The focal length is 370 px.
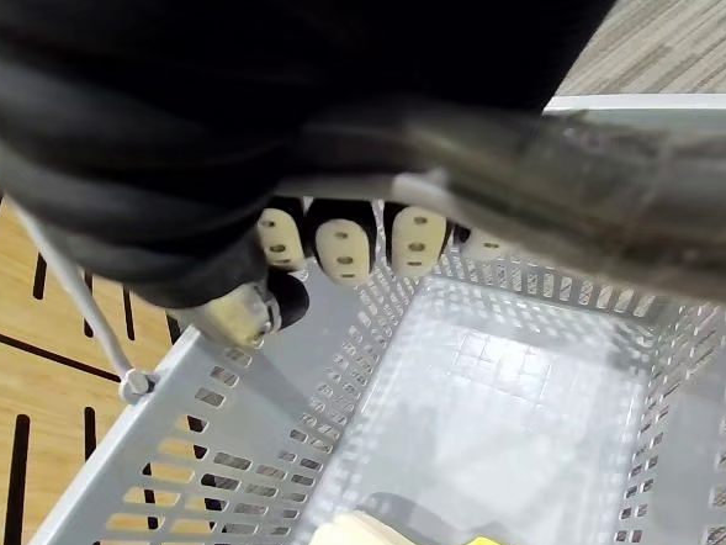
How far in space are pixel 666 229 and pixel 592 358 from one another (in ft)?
0.973

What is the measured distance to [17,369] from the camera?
0.484 m

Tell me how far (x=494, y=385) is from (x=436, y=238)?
263 mm

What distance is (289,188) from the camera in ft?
0.228

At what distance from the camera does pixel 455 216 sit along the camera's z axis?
0.220 ft

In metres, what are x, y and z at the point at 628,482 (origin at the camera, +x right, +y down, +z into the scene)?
(0.184, 0.146, 0.255)

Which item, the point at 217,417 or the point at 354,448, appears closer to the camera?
the point at 217,417

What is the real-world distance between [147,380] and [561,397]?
29.2 centimetres

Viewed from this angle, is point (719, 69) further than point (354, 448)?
Yes

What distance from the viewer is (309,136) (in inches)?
2.43

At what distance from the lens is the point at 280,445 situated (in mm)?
256

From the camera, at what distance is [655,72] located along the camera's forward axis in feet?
2.525

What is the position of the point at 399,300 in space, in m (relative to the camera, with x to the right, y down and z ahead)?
(0.035, 0.027, 0.354)

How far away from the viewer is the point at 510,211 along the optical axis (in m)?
0.061

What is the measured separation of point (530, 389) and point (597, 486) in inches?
3.04

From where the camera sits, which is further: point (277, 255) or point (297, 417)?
point (297, 417)

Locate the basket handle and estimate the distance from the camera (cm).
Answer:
(583, 195), 5.6 cm

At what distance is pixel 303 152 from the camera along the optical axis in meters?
0.064
